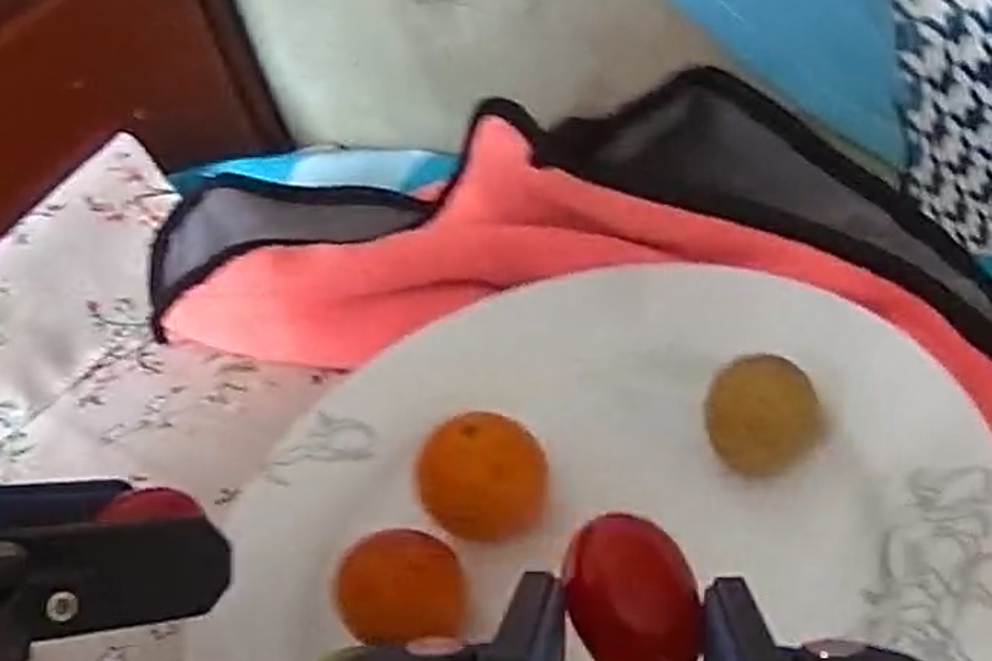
Which side of centre would the plate at (893,539) appear on in a copy of this photo wrongly mirrored left-to-right once, right or left?
left
Which half of the frame is the worse place to drop a tool that must not touch the part of the plate at (893,539), left or right?
right
